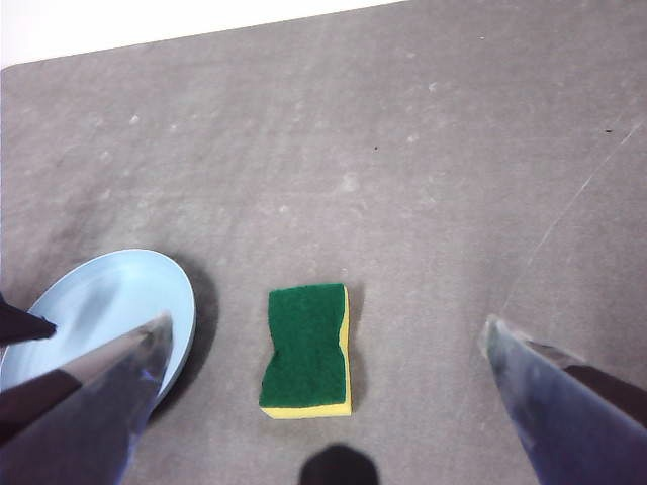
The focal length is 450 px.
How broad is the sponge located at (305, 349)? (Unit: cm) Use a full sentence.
A gripper closing on the sponge located at (305, 349) needs an opening of about 6.1 cm.
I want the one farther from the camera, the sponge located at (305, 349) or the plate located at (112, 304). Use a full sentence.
When the sponge located at (305, 349) and the plate located at (112, 304) are compared by camera distance, the farther is the plate.
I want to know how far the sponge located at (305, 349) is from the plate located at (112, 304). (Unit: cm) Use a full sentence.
The sponge located at (305, 349) and the plate located at (112, 304) sit about 22.9 cm from each other.
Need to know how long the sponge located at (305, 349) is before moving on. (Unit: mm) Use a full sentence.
The longest side of the sponge located at (305, 349) is approximately 103 mm.
